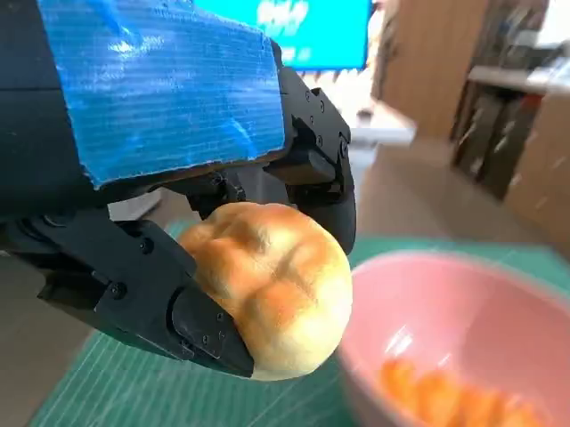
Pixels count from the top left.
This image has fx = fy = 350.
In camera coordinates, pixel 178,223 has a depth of 52.5 centimetres.
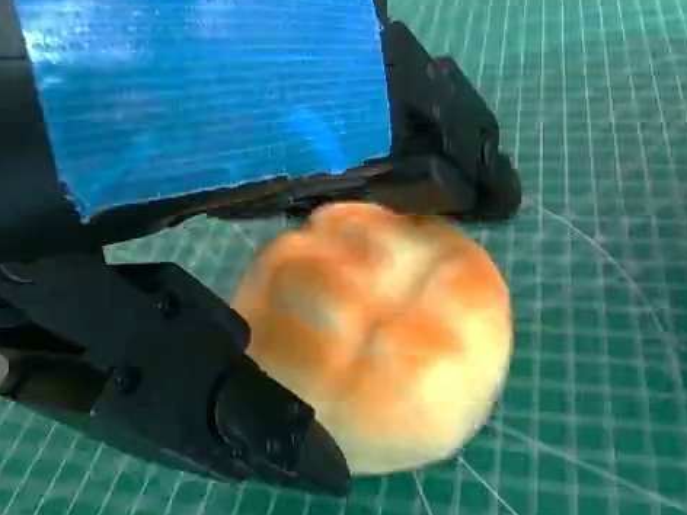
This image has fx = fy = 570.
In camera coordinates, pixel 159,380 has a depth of 8.2 centimetres.
